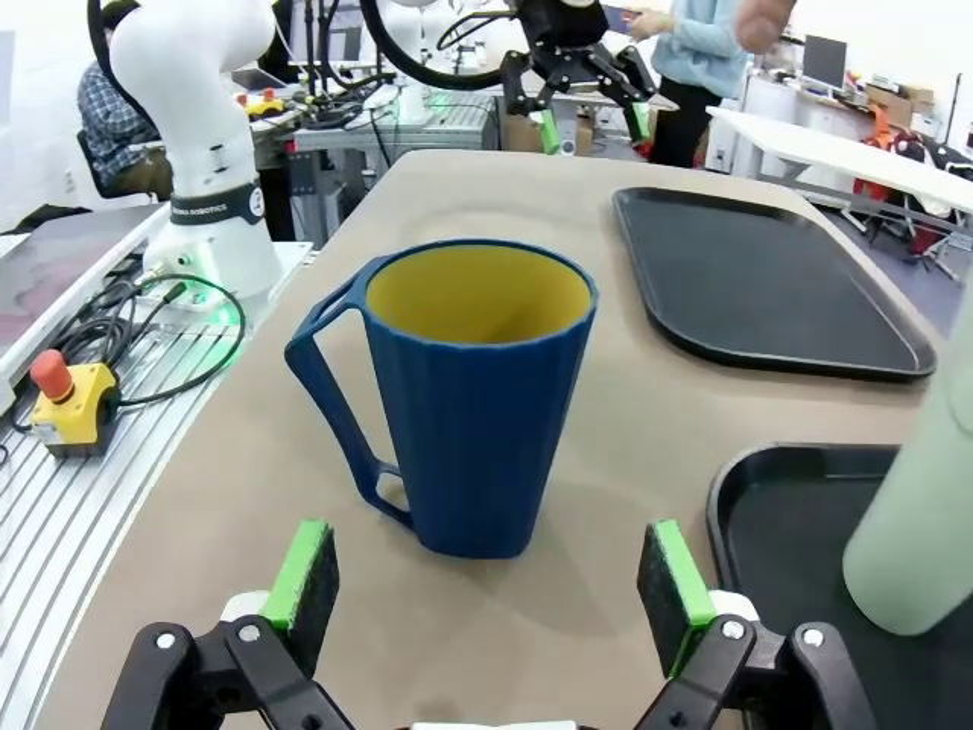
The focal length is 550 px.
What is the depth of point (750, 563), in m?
0.220
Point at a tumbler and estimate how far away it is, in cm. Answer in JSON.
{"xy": [928, 519], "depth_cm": 15.4}
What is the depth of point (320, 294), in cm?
40.9
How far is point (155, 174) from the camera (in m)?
1.745
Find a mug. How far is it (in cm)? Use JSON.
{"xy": [479, 396], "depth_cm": 15.9}
